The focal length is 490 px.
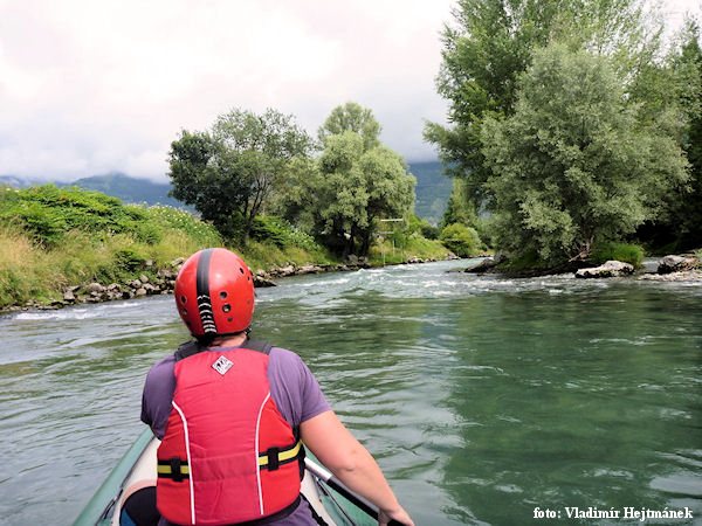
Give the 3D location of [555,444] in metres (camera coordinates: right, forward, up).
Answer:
(1.54, 3.68, -1.37)

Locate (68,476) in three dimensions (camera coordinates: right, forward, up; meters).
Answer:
(-2.13, 3.69, -1.61)

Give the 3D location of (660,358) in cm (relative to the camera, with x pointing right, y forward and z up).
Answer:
(371, 586, -114)

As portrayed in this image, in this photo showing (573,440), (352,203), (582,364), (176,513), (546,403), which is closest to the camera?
(176,513)

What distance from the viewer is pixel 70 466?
384cm

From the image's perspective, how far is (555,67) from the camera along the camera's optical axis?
17.7m

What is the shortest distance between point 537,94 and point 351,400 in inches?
665

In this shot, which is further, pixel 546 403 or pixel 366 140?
pixel 366 140

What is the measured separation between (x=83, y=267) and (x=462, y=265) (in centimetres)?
2375

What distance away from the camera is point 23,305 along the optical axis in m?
13.7

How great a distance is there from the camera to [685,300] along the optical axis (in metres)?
9.91

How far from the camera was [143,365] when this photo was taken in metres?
6.90

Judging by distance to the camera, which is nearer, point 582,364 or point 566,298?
point 582,364

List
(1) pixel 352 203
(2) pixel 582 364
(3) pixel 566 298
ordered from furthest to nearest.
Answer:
1. (1) pixel 352 203
2. (3) pixel 566 298
3. (2) pixel 582 364

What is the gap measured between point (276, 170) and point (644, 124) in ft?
63.9

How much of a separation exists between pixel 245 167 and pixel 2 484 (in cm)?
2557

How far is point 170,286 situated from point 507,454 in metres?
17.8

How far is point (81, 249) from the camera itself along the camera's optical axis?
692 inches

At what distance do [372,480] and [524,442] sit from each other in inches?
97.9

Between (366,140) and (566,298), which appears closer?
(566,298)

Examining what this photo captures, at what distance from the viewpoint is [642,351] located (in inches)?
246

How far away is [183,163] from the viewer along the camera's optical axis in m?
27.8

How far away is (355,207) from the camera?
34812 millimetres
